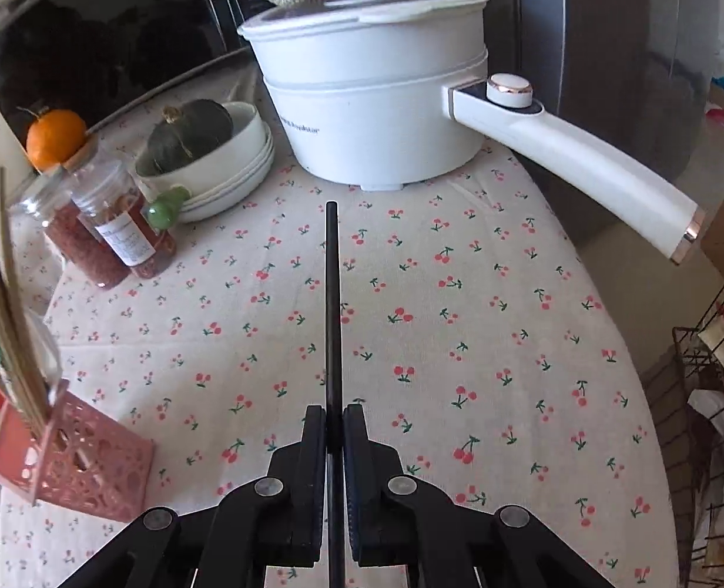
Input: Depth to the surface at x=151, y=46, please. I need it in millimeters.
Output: 345
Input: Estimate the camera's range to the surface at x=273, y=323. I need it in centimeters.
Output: 27.0
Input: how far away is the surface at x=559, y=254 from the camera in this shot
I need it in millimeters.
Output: 267
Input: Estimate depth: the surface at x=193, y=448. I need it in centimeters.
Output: 21.6
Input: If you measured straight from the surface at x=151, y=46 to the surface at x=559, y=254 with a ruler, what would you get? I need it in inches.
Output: 21.4
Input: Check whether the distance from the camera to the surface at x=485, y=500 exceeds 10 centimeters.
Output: Yes.
